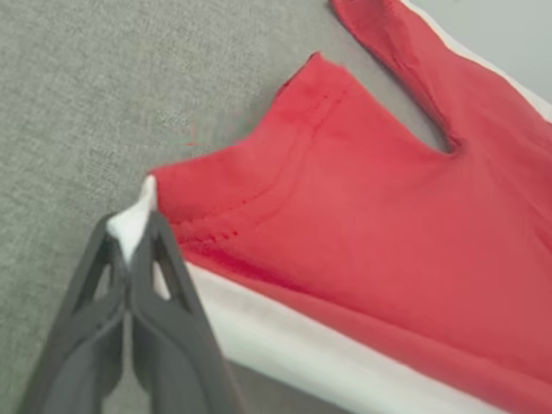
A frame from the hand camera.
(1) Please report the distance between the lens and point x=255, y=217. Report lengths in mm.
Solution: 170 mm
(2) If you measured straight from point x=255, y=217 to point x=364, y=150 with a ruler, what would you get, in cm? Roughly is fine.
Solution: 8 cm
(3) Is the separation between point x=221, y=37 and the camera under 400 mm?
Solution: yes
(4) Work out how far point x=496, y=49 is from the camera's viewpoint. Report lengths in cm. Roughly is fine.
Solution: 63 cm
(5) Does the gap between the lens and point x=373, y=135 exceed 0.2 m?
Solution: yes
